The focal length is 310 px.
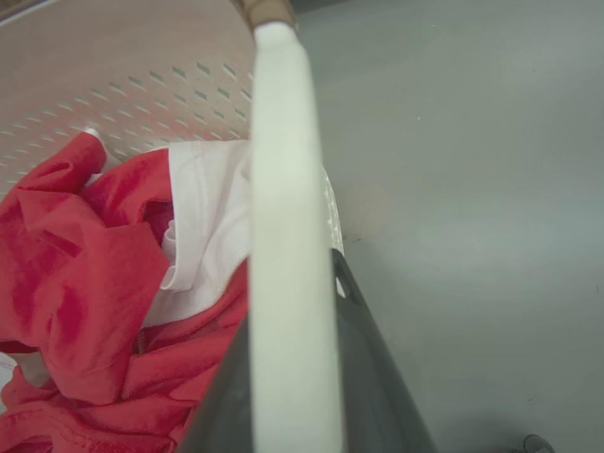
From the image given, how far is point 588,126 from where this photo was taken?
275 mm

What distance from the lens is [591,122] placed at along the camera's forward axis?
27.7 centimetres

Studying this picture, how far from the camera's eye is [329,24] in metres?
0.348

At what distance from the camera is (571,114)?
274 mm
